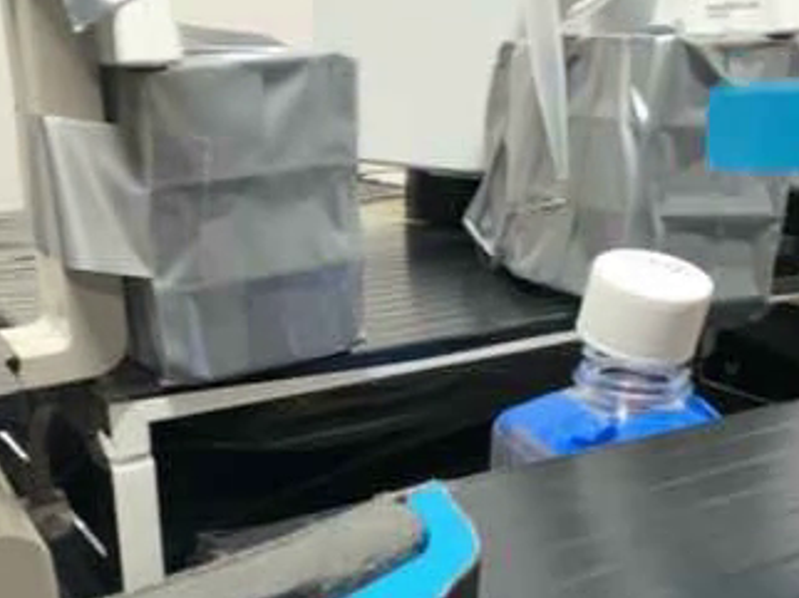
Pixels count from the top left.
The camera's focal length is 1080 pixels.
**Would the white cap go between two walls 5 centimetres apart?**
yep

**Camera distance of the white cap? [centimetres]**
35.5 centimetres from the camera.

